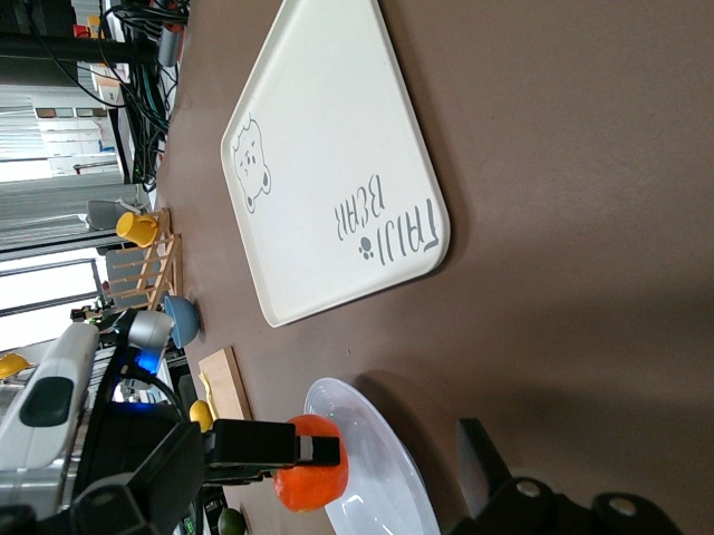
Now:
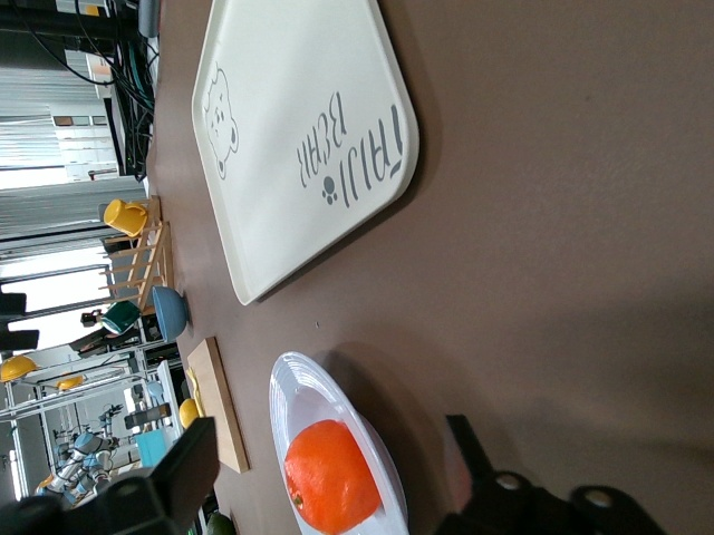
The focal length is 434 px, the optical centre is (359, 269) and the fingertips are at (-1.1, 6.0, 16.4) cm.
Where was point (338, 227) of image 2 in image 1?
[373, 279]
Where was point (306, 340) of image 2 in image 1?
[335, 363]
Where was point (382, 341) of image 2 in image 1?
[410, 373]
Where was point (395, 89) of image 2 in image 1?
[430, 188]
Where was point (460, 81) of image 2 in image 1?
[485, 196]
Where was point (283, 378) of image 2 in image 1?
[318, 401]
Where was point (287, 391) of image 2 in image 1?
[320, 412]
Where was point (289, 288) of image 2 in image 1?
[320, 317]
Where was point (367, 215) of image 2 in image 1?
[402, 276]
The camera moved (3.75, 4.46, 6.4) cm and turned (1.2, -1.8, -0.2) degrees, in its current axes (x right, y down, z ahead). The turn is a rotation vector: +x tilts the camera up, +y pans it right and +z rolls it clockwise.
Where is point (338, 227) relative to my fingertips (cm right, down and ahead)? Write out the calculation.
In image 1: (373, 279)
Lens distortion: small
With the camera's turn undone = (373, 279) rotated by (-1.2, 1.8, 0.2) degrees = (387, 288)
Disparity in y = 288 - 227 = 61 px
Pixels from centre = 288 - 269 = 19 px
Depth = (focal length * move down - pixels from centre * move ahead) / disparity = (434 * 4.46 - 19 * 6.4) / 61 = (1935.64 - 121.6) / 61 = 1814.04 / 61 = 29.7 cm
Right of the camera = (x - centre x) * depth / focal length = (338 - 359) * 29.7 / 434 = -1.4 cm
Down from the camera = (y - centre y) * depth / focal length = (227 - 269) * 29.7 / 434 = -2.9 cm
From the fingertips = (right, down, depth) - fingertips = (-1.4, -2.9, 29.7) - (-1.1, 6.0, 16.4) = (-0.3, -8.9, 13.3) cm
Between the fingers? no
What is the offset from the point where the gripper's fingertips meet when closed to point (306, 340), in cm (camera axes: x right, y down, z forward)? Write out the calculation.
In image 1: (335, 363)
Lens distortion: small
With the camera's turn undone = (335, 363) rotated by (-1.2, 1.8, 0.2) degrees = (348, 372)
Disparity in x = 348 - 306 = 42 px
Pixels from centre = 348 - 359 = -11 px
Depth = (focal length * move right - pixels from centre * move ahead) / disparity = (434 * 3.75 - (-11) * 6.4) / 42 = (1627.5 - (-70.4)) / 42 = 1697.9 / 42 = 40.4 cm
Right of the camera = (x - centre x) * depth / focal length = (306 - 359) * 40.4 / 434 = -4.9 cm
Down from the camera = (y - centre y) * depth / focal length = (340 - 269) * 40.4 / 434 = 6.6 cm
From the fingertips = (right, down, depth) - fingertips = (-4.9, 6.6, 40.4) - (-1.1, 6.0, 16.4) = (-3.8, 0.6, 24.0) cm
Between the fingers? no
